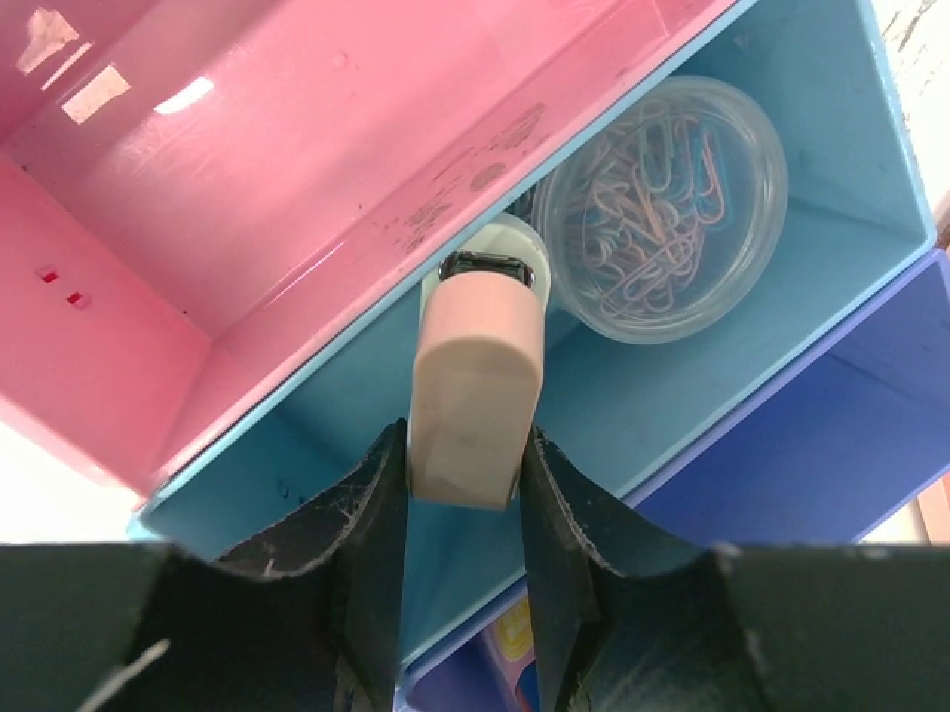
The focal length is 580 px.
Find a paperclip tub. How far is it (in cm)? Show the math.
Position in the image: (661, 208)
Edge pixels: (563, 304), (775, 131)
Span in the image = sqrt((775 - 563)**2 + (304 - 131)**2) = 274 px
True span ~ 6.3 cm
Distance from the camera = focal length * true span / span in the image = 580 * 6.3 / 274 = 13.3 cm
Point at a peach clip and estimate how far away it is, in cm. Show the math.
Position in the image: (472, 402)
Edge pixels: (416, 353), (543, 367)
Span in the image = sqrt((543 - 416)**2 + (367 - 353)**2) = 128 px
True span ~ 2.4 cm
Distance from the camera = focal length * true span / span in the image = 580 * 2.4 / 128 = 10.9 cm
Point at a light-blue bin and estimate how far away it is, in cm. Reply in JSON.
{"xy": [831, 252], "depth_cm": 14.4}
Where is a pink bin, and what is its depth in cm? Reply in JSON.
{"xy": [299, 195], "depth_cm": 16.0}
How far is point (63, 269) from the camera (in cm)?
13.0
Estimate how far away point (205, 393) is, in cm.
12.8
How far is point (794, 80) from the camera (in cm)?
12.7
